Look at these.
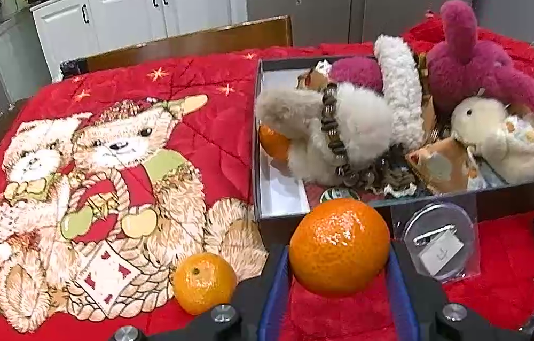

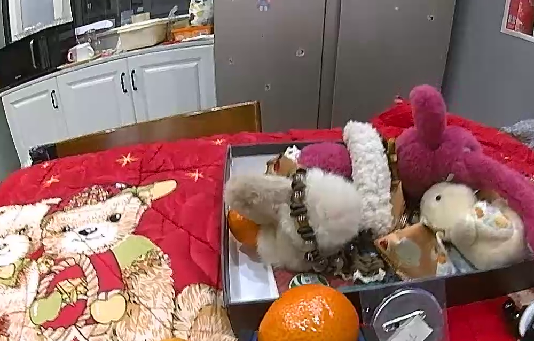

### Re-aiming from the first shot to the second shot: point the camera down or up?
Up.

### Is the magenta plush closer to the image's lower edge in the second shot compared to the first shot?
Yes.

